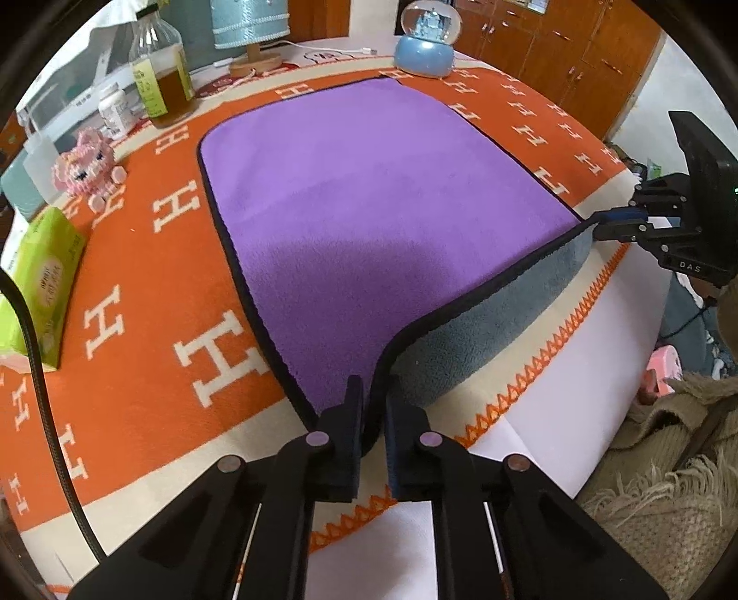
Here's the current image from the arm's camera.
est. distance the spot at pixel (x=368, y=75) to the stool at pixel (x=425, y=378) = not visible
dist the spot at pixel (x=149, y=349) to the orange blanket at pixel (x=138, y=295) = 4.6 cm
